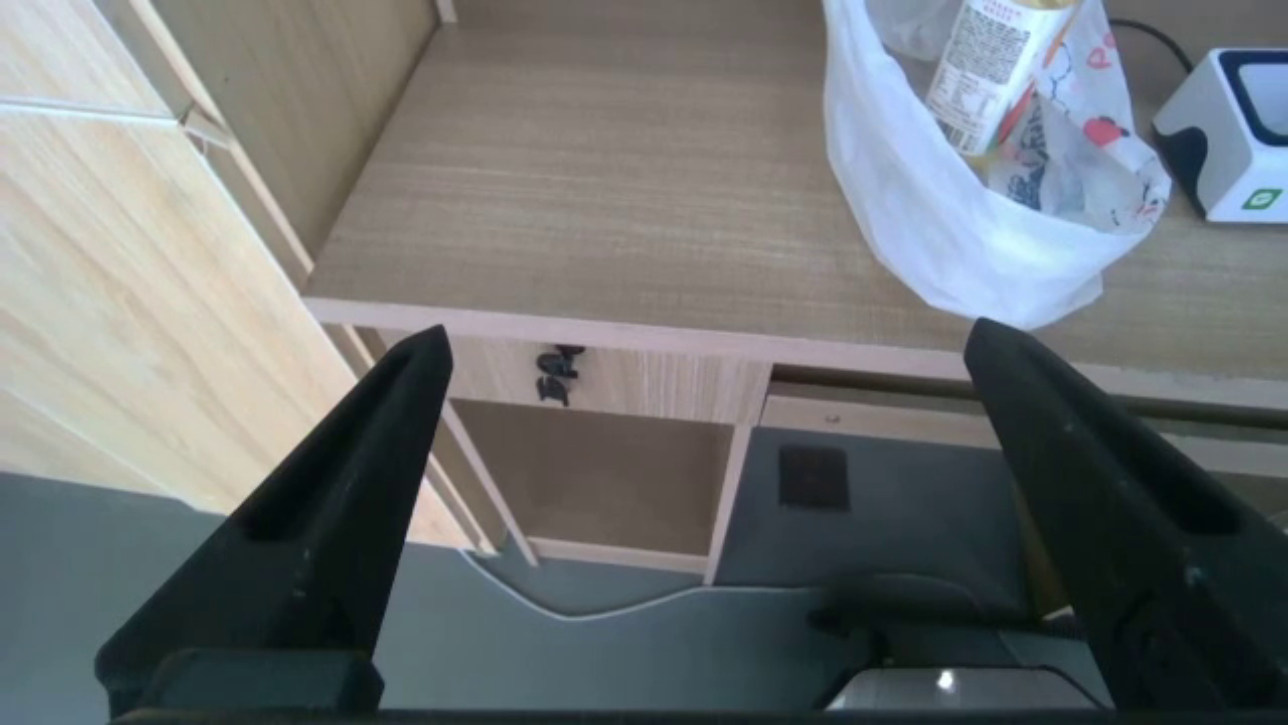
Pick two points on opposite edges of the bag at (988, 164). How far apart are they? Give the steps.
Real size ~ 20.4 cm
Opposite edges: (832, 164), (1160, 164)
Size in pixels = 1160 - 832 = 328 px
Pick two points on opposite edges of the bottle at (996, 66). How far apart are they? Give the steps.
Real size ~ 6.6 cm
Opposite edges: (947, 40), (1034, 87)
Size in pixels = sqrt((1034 - 947)**2 + (87 - 40)**2) = 99 px
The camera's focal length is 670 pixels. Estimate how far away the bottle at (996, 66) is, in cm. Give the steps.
Distance from the camera = focal length * real size / size in pixels = 670 * 6.6 / 99 = 44.7 cm
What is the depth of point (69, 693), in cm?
100.4
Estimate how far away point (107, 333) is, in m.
0.588
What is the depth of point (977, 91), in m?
0.451
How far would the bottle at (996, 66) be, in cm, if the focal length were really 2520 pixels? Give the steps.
Distance from the camera = focal length * real size / size in pixels = 2520 * 6.6 / 99 = 168.0 cm
